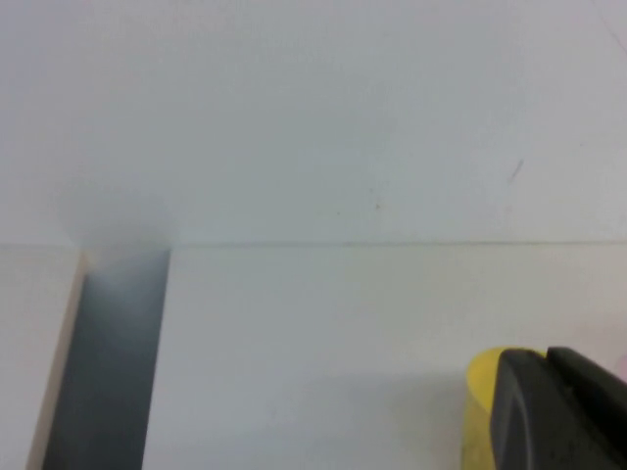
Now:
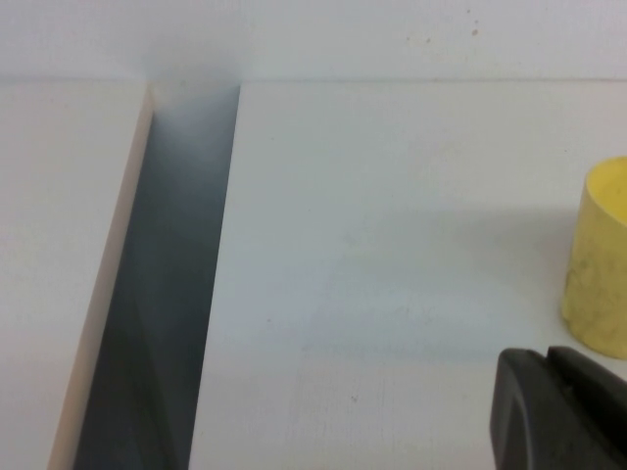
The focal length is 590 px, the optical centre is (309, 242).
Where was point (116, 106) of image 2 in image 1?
[49, 274]
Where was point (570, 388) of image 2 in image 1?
on the gripper
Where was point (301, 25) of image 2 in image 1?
[226, 198]
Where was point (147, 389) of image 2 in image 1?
out of view
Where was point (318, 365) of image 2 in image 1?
out of view
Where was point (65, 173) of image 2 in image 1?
out of view
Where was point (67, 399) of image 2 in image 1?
out of view
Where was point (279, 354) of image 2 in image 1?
out of view
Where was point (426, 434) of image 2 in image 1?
out of view
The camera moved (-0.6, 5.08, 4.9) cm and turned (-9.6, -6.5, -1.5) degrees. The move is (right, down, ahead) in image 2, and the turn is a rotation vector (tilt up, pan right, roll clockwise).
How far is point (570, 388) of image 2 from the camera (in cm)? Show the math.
In image 1: it moves with the camera, so can't triangulate
Estimated depth ≈ 9.3 cm
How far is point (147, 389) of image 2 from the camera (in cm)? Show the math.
In image 1: out of view, so can't triangulate
Estimated depth ≈ 75.5 cm
